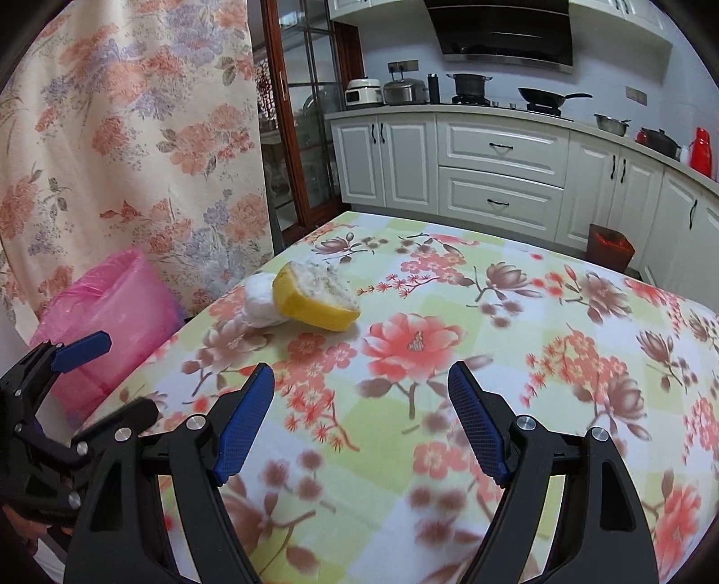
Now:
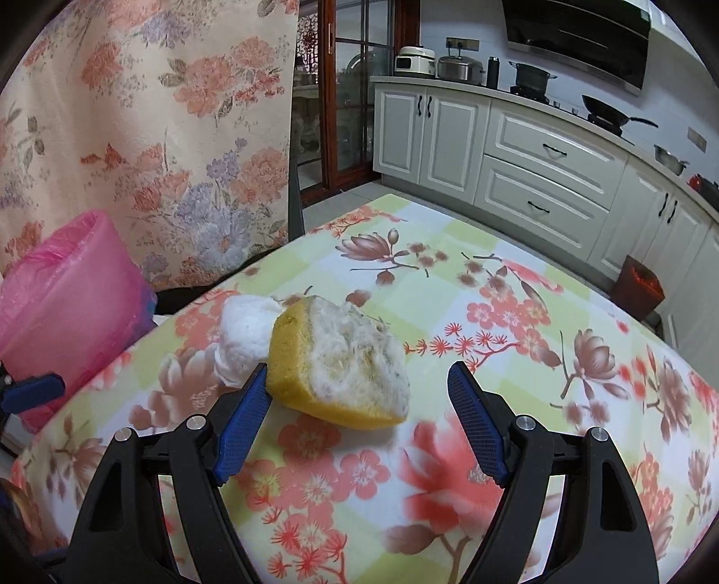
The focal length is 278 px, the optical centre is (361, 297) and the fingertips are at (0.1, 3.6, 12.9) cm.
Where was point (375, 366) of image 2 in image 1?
[332, 287]
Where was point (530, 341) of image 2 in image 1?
[448, 275]
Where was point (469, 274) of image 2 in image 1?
[403, 247]
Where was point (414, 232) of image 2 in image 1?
[364, 231]
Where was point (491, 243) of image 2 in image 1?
[422, 227]
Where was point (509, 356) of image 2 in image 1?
[432, 284]
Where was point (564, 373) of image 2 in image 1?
[477, 288]
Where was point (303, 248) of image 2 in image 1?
[287, 255]
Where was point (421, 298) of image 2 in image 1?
[370, 265]
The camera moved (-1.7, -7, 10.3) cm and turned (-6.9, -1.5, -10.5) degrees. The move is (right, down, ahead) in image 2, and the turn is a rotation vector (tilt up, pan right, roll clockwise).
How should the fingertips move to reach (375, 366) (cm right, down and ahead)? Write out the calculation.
Match in image 1: (332, 287)
Lens distortion: small
With the camera's turn undone = (332, 287) rotated by (6.9, 1.5, 10.5) degrees = (344, 249)
Parallax in y = 249 - 366 = -117 px
Pixels from centre = 249 - 297 = -48 px
Depth = (focal length * move down - pixels from centre * move ahead) / parallax = (278 * (-7) - (-48) * 10.3) / (-117) = (-1946 - (-494.4)) / (-117) = -1451.6 / (-117) = 12.4 cm
Right of the camera = (x - centre x) * depth / focal length = (375 - 361) * 12.4 / 278 = 0.6 cm
Down from the camera = (y - centre y) * depth / focal length = (366 - 297) * 12.4 / 278 = 3.1 cm
Offset = (right, down, depth) - fingertips = (0.6, 3.1, 12.4) - (0.1, 3.6, 12.9) = (0.5, -0.5, -0.5) cm
Between the fingers? yes
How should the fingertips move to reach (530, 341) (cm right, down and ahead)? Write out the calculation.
Match in image 1: (448, 275)
Lens distortion: too large to triangulate
Depth ≈ 17.0 cm
Right of the camera ≈ 12.1 cm
Down from the camera ≈ 3.2 cm
Offset = (right, down, depth) - fingertips = (12.1, 3.2, 17.0) - (0.1, 3.6, 12.9) = (12.0, -0.4, 4.1) cm
Between the fingers? no
